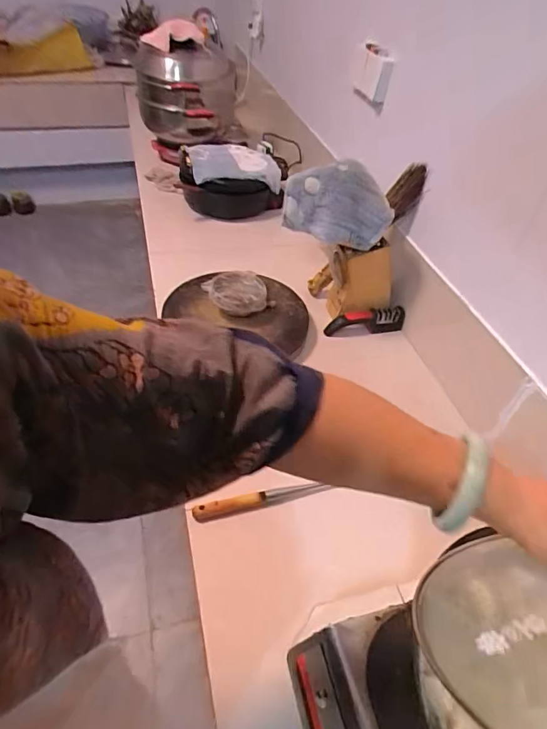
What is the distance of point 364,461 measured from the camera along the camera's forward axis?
1.048 feet

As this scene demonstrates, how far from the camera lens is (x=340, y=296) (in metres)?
1.093

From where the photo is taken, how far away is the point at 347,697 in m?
0.509

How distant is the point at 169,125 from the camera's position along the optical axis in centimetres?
144.7

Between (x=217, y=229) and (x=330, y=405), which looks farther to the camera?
(x=217, y=229)

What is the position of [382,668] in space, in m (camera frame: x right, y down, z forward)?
(0.126, 0.354, 0.527)

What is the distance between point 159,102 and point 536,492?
1.512 meters

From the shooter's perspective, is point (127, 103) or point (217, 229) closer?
point (217, 229)

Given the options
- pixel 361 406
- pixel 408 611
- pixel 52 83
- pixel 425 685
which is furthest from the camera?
pixel 52 83

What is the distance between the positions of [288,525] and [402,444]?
20.16 inches

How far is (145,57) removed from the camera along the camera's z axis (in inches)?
54.96

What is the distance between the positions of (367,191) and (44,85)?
1754 mm

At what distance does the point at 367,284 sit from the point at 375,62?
0.604 meters

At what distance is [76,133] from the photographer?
202.5cm

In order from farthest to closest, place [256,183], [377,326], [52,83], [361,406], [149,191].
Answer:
[52,83] > [149,191] > [256,183] > [377,326] > [361,406]

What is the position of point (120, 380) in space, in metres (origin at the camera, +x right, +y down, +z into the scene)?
(-0.086, 0.009, 0.253)

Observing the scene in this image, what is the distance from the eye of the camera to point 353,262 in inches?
39.70

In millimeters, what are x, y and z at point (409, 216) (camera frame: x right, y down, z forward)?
(309, -336, 1028)

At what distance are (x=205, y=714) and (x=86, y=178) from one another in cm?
219.9

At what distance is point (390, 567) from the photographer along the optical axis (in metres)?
0.735

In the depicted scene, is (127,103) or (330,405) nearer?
(330,405)

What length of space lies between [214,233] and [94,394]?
1.264 meters

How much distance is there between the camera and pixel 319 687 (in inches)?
21.08
